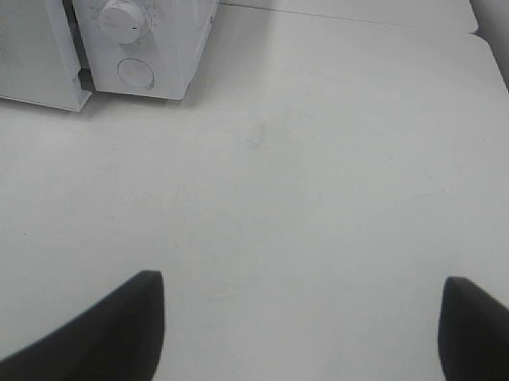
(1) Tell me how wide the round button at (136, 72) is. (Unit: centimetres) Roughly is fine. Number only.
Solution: 3
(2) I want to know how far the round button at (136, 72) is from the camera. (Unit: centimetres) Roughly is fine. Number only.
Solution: 49
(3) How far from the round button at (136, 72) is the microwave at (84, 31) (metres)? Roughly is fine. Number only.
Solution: 0.06
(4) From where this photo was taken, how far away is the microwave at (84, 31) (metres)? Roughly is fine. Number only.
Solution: 0.45
